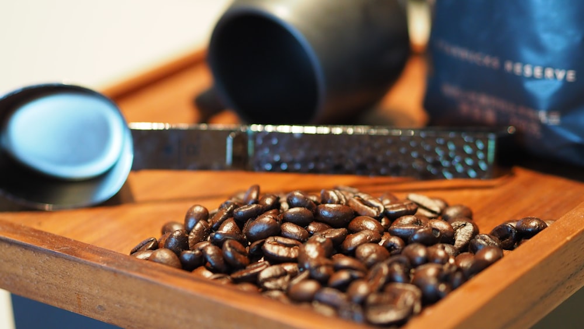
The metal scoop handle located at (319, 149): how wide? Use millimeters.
16
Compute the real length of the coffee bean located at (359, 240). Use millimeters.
11
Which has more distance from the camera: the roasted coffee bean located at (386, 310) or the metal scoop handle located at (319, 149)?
metal scoop handle
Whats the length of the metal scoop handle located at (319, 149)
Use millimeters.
122
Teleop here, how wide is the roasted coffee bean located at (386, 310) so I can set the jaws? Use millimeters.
7
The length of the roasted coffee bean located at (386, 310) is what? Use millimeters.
11
